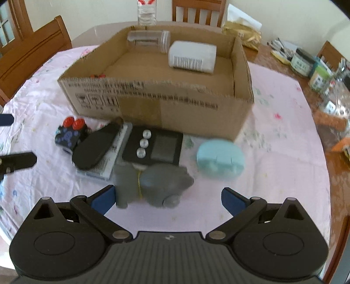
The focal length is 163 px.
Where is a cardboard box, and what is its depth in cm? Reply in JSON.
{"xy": [166, 105], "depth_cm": 17.4}
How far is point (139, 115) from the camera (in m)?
0.200
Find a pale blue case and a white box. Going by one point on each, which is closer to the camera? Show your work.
Pale blue case: at (219, 162), depth ~ 17.4 cm
White box: at (192, 56), depth ~ 24.7 cm
Compare the depths: 17.4 < 24.7
Closer: pale blue case
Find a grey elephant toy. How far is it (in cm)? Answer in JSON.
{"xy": [157, 185], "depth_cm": 12.4}
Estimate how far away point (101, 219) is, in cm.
6.6
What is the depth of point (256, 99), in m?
0.260
